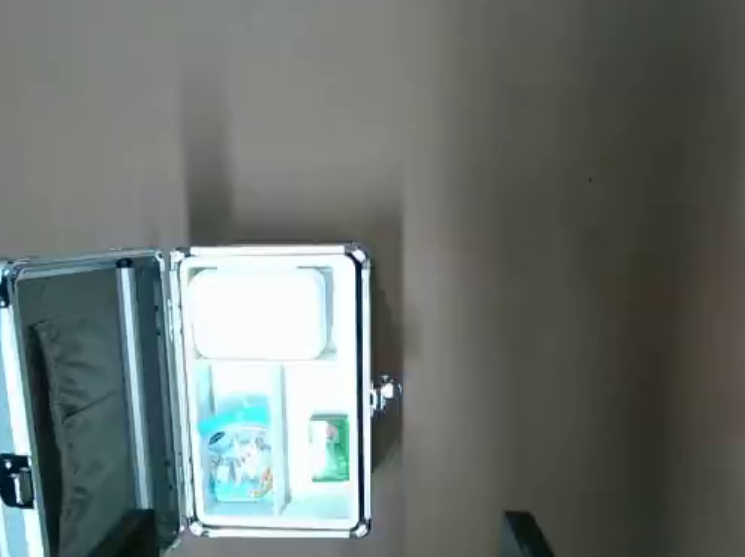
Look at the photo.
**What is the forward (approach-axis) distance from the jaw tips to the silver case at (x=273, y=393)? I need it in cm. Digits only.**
35.9

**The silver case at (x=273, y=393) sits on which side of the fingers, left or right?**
left

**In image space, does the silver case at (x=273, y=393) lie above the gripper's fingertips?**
yes

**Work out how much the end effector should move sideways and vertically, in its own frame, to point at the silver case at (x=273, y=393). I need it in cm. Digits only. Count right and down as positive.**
[-7.8, 5.0]

